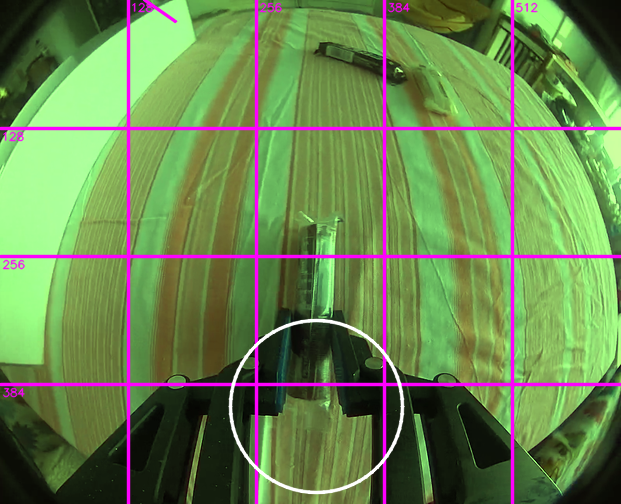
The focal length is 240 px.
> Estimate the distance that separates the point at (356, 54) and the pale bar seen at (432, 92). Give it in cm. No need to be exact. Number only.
9
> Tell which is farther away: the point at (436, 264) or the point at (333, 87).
point at (333, 87)
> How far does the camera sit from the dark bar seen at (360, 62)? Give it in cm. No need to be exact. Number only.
19
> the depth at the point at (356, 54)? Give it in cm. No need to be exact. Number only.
19
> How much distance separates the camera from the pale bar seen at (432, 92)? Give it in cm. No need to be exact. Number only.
17
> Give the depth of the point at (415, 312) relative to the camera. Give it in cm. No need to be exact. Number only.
13
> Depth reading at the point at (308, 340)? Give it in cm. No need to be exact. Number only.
11
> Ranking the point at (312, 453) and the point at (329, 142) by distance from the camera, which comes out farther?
point at (329, 142)
